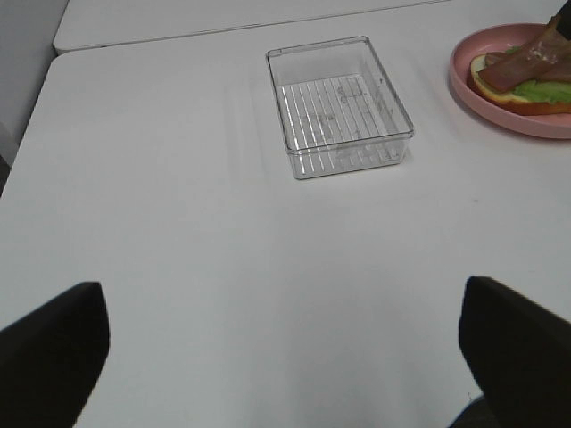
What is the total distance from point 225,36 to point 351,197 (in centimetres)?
37.2

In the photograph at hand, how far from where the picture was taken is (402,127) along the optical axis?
475mm

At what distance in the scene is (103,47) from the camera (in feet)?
2.265

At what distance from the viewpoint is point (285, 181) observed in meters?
0.484

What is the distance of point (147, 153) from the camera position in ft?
1.733

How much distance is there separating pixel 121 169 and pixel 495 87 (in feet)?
1.459

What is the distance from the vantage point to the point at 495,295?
0.345 ft

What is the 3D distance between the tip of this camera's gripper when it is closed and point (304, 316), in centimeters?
27.1

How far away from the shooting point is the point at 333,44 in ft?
1.861

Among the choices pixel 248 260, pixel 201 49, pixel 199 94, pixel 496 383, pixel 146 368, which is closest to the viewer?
pixel 496 383

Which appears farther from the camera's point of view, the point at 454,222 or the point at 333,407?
the point at 454,222

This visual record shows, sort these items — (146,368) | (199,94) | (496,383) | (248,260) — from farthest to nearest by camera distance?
(199,94), (248,260), (146,368), (496,383)

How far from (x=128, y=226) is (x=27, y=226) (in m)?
0.109

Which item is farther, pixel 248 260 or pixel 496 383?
pixel 248 260

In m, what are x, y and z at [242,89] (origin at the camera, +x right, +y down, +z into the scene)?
(-0.057, -0.142, 0.597)

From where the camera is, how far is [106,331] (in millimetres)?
120

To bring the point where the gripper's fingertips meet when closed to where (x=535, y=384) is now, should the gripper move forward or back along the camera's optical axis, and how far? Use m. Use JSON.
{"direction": "back", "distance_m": 0.030}

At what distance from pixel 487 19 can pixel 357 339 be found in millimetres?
543

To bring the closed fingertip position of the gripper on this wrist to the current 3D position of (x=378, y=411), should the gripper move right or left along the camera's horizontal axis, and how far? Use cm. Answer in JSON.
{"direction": "right", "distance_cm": 7.0}

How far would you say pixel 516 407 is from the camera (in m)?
0.097

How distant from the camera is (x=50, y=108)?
59.8 centimetres

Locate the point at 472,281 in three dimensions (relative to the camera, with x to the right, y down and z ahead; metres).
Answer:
(0.049, 0.023, 0.115)

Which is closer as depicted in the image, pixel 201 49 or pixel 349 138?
pixel 349 138

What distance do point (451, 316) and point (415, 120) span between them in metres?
0.251

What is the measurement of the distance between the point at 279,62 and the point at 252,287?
30.9 cm

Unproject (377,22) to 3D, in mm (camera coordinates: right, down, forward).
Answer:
(145, -265, 682)

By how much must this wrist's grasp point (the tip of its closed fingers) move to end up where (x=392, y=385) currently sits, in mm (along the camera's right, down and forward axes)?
(83, 114, 218)
